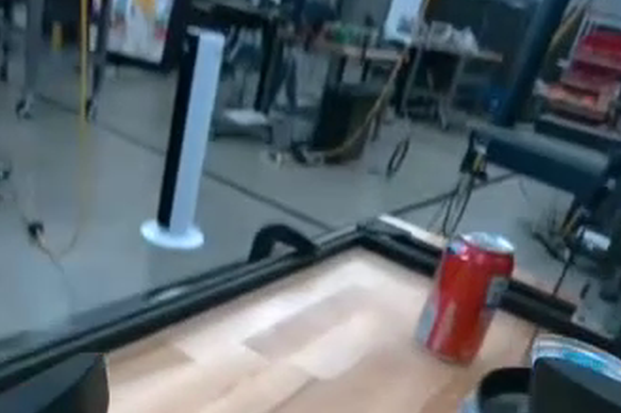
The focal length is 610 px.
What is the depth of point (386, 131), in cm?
495.9
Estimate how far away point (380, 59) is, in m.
4.62
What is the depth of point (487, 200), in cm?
378.4
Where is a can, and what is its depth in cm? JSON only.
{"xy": [472, 278], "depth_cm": 57.6}
